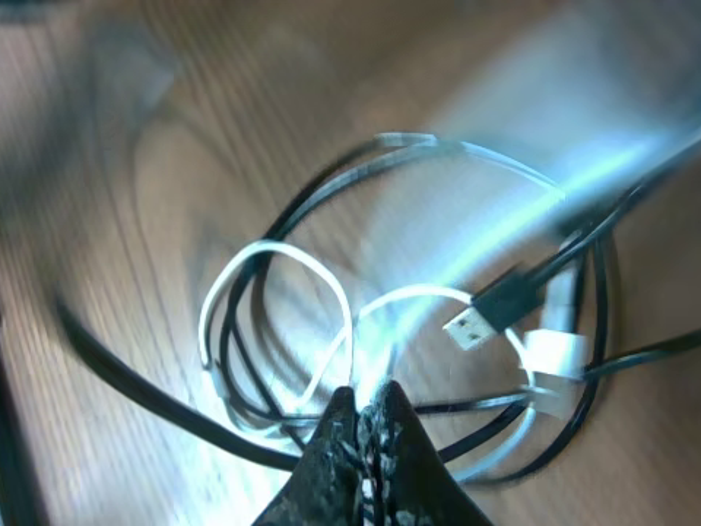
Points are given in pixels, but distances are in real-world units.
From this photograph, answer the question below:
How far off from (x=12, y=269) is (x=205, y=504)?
8.49 inches

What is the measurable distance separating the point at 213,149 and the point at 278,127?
4.4 centimetres

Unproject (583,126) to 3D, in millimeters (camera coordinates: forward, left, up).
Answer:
(221, -110, 65)

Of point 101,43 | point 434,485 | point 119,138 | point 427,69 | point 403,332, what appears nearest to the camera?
point 434,485

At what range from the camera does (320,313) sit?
0.802ft

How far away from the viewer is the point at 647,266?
0.199 m

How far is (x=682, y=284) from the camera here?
0.635 feet

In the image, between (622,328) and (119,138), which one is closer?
(622,328)

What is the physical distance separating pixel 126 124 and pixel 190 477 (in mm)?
228

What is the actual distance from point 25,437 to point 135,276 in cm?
12.0

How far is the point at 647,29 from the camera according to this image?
8.69 inches

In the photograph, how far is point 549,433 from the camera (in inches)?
7.80

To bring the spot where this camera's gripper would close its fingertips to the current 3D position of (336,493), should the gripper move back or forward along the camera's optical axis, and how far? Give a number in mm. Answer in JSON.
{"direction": "back", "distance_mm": 31}

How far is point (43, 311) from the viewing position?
0.309 metres

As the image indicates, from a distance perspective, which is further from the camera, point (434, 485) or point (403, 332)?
point (403, 332)

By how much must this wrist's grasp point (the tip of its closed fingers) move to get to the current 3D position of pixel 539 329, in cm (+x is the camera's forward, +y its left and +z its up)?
(11.1, -8.2, 0.5)

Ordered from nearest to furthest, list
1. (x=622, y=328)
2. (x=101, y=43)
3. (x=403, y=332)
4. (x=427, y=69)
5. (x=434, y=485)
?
(x=434, y=485)
(x=622, y=328)
(x=403, y=332)
(x=427, y=69)
(x=101, y=43)

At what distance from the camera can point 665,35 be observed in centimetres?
21.8

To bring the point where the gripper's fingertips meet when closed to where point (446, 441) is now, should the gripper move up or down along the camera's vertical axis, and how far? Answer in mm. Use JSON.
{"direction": "down", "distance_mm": 45}

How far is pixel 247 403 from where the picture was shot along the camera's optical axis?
24.7 cm

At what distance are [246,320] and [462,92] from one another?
0.545 ft

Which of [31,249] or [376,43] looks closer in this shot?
[376,43]

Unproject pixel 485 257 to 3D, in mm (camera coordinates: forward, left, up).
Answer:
(223, -64, 2)

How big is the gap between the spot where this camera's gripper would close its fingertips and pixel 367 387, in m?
0.136

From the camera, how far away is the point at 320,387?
23.6 cm

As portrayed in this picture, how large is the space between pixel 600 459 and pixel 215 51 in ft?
1.024

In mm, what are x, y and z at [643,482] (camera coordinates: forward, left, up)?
(184, -115, -86)
